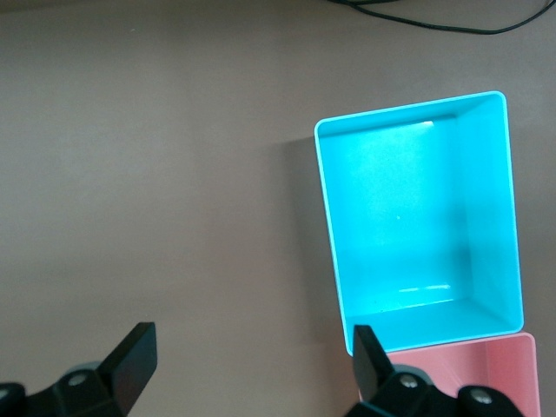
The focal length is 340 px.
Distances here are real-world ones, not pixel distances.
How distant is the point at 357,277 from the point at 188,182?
30.9cm

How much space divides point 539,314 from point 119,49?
2.593 ft

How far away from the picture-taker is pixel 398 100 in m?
0.510

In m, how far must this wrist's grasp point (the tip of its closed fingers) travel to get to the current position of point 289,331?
0.416

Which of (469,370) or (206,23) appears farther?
(469,370)

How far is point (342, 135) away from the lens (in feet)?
1.696

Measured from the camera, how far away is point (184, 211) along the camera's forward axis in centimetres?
53.1

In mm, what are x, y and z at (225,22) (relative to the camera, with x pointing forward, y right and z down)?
(498, -82, -280)

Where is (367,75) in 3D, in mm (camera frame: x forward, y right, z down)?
(506, 133, -204)

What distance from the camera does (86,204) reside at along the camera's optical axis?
0.531m

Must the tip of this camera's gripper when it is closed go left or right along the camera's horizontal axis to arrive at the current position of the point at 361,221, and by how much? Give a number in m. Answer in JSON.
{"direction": "right", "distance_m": 0.140}

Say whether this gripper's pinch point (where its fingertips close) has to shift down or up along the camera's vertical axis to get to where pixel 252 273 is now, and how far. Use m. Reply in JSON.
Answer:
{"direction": "down", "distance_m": 0.042}

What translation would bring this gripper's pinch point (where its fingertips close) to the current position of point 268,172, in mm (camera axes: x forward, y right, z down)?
(360, -7, -118)

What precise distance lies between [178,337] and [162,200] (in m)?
0.230

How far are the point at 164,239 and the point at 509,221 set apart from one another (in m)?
0.500

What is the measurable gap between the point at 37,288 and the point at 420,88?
2.264ft

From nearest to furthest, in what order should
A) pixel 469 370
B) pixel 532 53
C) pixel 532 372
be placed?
pixel 532 372 < pixel 532 53 < pixel 469 370

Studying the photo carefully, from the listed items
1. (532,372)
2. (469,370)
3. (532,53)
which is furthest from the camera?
(469,370)

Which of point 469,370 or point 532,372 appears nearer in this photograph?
point 532,372

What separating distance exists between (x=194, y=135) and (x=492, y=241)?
0.470m

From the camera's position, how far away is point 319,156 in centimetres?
43.4

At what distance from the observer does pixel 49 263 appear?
1.779ft

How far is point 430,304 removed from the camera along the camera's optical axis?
0.549 meters

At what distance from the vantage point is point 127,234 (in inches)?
21.11

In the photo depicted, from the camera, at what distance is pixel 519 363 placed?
0.484m

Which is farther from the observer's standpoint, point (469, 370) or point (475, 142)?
point (469, 370)

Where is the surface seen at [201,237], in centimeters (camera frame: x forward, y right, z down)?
(53.6, -12.6, 4.4)
